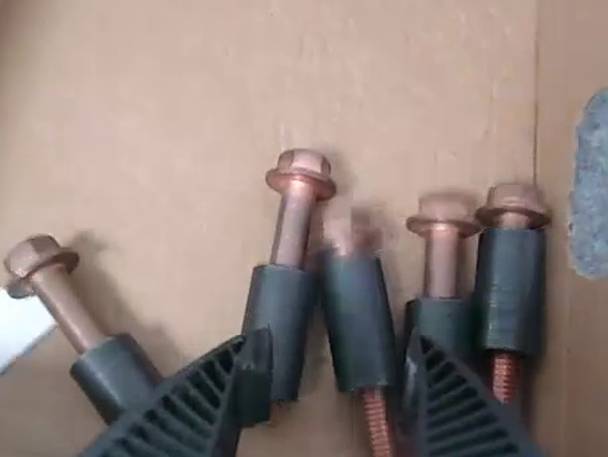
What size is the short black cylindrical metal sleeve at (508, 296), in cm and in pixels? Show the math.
True span ≈ 3.3 cm
Edge pixels: (507, 349), (510, 229)
Span in the image = √((510 − 507)² + (349 − 229)²) = 120 px
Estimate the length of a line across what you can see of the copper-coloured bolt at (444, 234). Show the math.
True span ≈ 2.6 cm
Edge pixels: (434, 194), (457, 283)
Span in the image = √((457 − 434)² + (283 − 194)²) = 92 px
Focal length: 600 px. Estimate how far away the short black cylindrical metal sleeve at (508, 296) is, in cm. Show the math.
Depth = focal length × true span ÷ span in the image = 600 × 3.3 ÷ 120 = 16.5 cm
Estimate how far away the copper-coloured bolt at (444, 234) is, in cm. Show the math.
Depth = focal length × true span ÷ span in the image = 600 × 2.6 ÷ 92 = 17.0 cm
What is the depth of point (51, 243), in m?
0.166
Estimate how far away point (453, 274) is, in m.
0.169
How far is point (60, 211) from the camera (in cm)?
18.0
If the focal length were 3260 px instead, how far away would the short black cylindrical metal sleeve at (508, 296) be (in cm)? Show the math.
Depth = focal length × true span ÷ span in the image = 3260 × 3.3 ÷ 120 = 89.7 cm
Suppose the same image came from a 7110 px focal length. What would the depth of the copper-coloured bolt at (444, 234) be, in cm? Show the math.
Depth = focal length × true span ÷ span in the image = 7110 × 2.6 ÷ 92 = 200.9 cm
